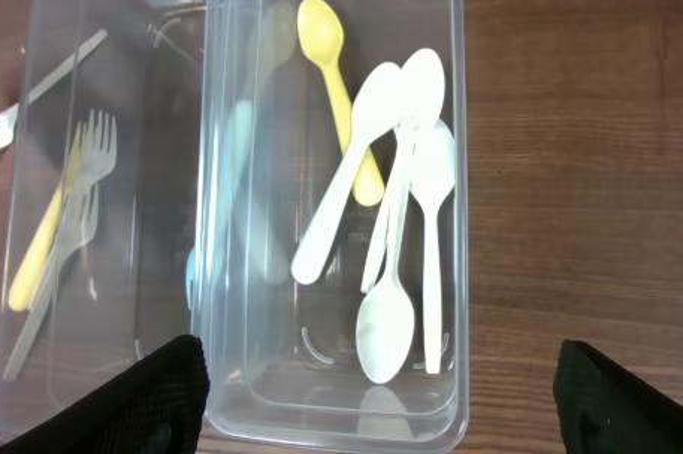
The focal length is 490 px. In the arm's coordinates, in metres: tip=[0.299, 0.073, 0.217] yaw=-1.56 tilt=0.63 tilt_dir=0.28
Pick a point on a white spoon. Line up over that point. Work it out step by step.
White spoon: at (375, 112)
Where the gripper would land: (447, 300)
Offset right in the picture ~ -0.045 m
Offset up in the picture ~ 0.122 m
Picture right, in the arm's axes = (cos(yaw), sin(yaw)) = (cos(-1.56), sin(-1.56)) = (0.011, -1.000)
Picture up, in the arm's axes = (-sin(yaw), cos(yaw)) = (1.000, 0.011)
Move = offset right * picture right + offset up * picture up = -0.045 * (0.011, -1.000) + 0.122 * (1.000, 0.011) = (0.122, 0.046) m
Target = tip + move = (0.299, 0.073) + (0.122, 0.046) = (0.421, 0.119) m
Length of the move = sqrt(0.122**2 + 0.046**2) = 0.130 m
Already lined up (within 0.02 m)? 0.130 >= 0.02, so no
